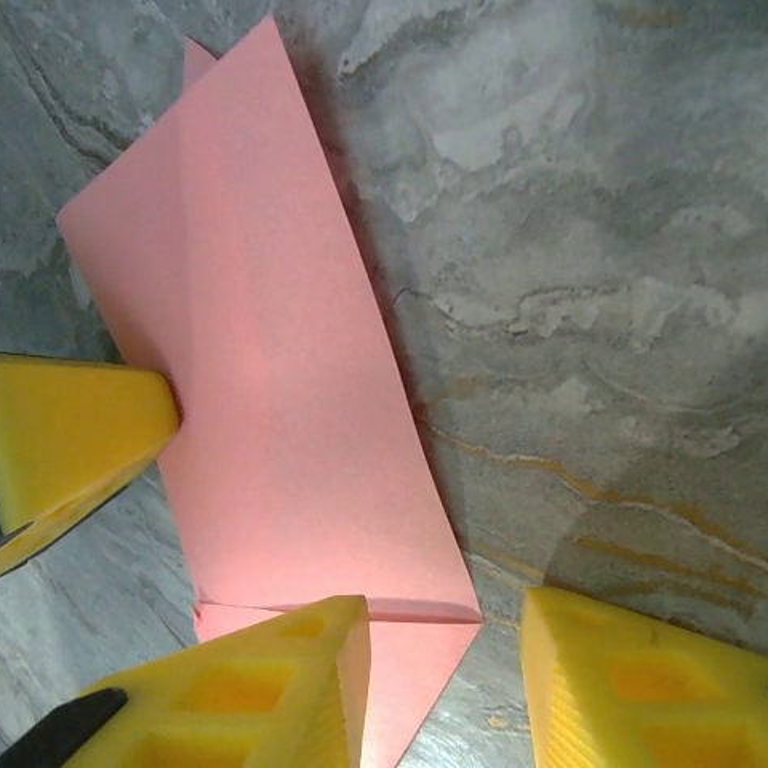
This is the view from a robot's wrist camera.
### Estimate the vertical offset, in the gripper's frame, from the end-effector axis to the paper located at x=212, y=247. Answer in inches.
1.8 up

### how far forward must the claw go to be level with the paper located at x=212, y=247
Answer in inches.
1.9

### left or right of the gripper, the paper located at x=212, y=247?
left

